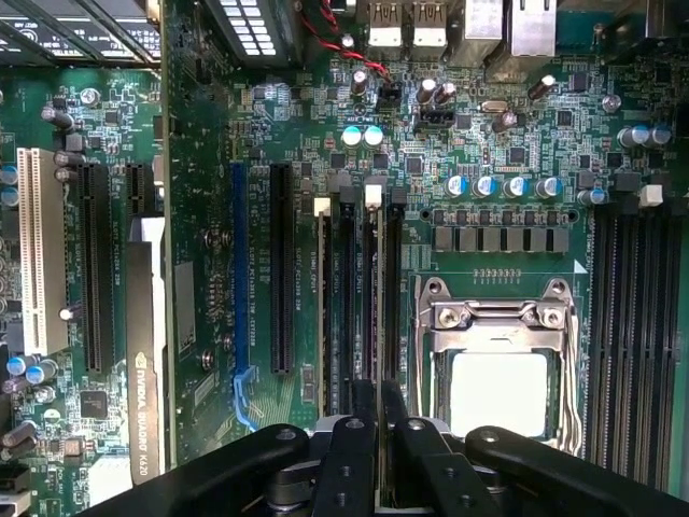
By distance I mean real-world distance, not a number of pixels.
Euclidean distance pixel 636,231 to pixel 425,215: 0.09 m
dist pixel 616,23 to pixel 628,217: 0.08 m
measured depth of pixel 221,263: 0.16 m
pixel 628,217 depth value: 0.18 m
